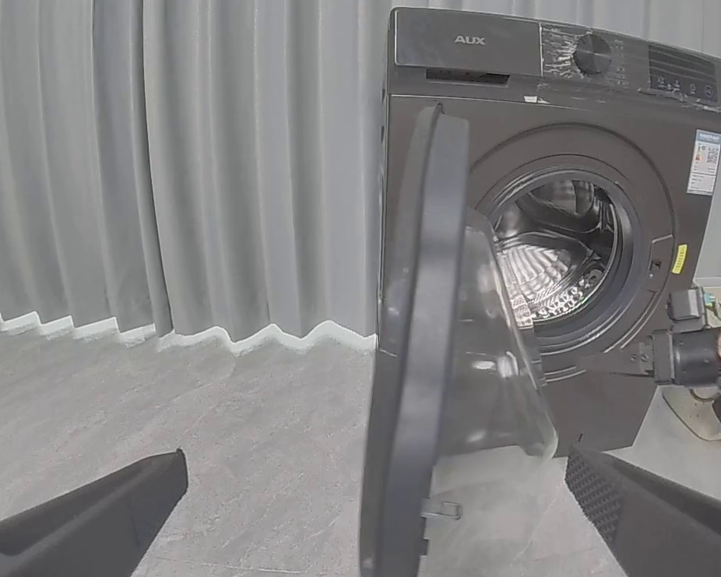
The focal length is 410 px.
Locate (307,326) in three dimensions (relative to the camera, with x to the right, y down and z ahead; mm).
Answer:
(-169, 122, 1282)

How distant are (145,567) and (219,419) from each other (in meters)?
0.408

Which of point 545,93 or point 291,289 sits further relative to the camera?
point 291,289

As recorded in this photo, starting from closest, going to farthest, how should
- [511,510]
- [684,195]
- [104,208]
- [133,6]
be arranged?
1. [684,195]
2. [511,510]
3. [133,6]
4. [104,208]

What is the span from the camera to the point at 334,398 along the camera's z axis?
1050 mm

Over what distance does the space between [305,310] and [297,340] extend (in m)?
0.110

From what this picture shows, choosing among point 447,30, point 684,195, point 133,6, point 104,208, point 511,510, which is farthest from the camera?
point 104,208

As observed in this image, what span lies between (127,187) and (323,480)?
975 mm

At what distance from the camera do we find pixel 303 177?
1.107 m

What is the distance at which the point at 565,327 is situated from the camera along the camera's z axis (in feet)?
2.341

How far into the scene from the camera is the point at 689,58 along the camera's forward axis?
0.481 m

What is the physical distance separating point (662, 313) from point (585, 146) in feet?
1.221

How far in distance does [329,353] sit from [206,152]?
69.5 centimetres

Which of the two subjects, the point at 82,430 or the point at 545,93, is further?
the point at 82,430

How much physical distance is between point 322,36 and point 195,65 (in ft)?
1.183

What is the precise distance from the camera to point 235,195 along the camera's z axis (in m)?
1.112

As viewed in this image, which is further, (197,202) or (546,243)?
(197,202)

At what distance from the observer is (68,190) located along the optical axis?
1.080 metres

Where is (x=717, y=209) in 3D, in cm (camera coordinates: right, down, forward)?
(132.6, -26.9, 117.6)

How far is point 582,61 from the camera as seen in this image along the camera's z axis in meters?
0.484

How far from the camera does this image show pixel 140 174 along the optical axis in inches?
40.56

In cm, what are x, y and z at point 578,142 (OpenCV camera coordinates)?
(33.8, -22.1, 55.5)

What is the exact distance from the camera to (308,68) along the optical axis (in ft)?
3.265
